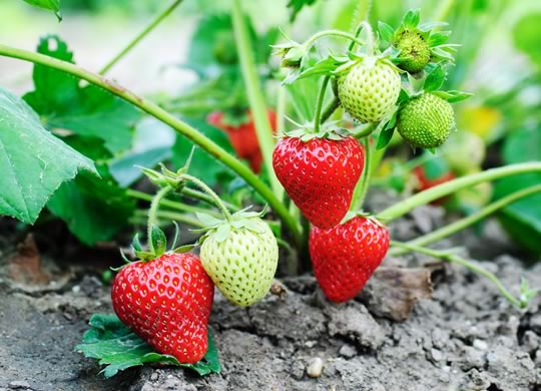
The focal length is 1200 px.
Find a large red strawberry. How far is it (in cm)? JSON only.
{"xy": [166, 304], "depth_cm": 40.4}
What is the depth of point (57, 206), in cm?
48.5
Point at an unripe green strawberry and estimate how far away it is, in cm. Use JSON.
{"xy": [241, 260], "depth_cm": 40.5}
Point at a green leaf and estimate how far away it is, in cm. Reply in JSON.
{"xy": [133, 348], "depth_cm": 42.0}
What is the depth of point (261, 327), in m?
0.453
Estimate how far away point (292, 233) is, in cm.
47.4
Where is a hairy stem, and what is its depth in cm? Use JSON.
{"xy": [464, 264], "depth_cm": 49.1}
